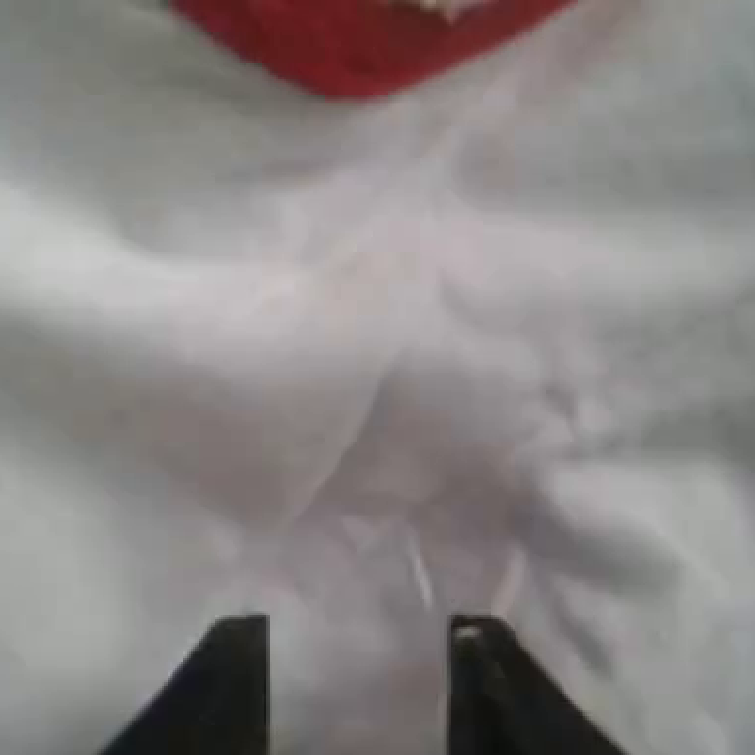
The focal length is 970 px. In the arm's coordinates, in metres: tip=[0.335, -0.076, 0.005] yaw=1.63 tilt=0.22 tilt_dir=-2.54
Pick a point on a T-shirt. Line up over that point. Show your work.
T-shirt: at (24, 395)
Spot straight below the gripper: (385, 605)
Offset right in the picture ~ -0.056 m
Offset up in the picture ~ 0.030 m
Picture right, in the arm's axes = (cos(yaw), sin(yaw)) = (cos(1.63), sin(1.63)) = (-0.059, 0.998)
Picture up, in the arm's axes = (-sin(yaw), cos(yaw)) = (-0.998, -0.059)
Move = offset right * picture right + offset up * picture up = -0.056 * (-0.059, 0.998) + 0.030 * (-0.998, -0.059) = (-0.027, -0.058) m
Goal = tip + move = (0.335, -0.076) + (-0.027, -0.058) = (0.308, -0.134) m
Length of the move = sqrt((-0.027)**2 + (-0.058)**2) = 0.064 m
Lined up before the move (within 0.02 m)? 0.064 >= 0.02, so no
